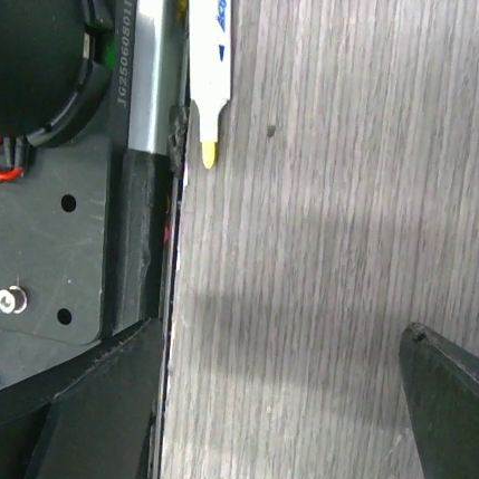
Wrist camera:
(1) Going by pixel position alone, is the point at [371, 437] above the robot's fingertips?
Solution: no
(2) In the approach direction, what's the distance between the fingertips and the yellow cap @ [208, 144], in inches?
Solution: about 1.9 in
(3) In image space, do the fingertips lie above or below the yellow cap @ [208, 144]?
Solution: below
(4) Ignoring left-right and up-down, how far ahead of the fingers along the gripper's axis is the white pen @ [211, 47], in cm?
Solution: about 6.8 cm
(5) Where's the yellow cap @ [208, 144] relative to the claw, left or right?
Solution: left
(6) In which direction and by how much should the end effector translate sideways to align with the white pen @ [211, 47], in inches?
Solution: left by 0.8 in
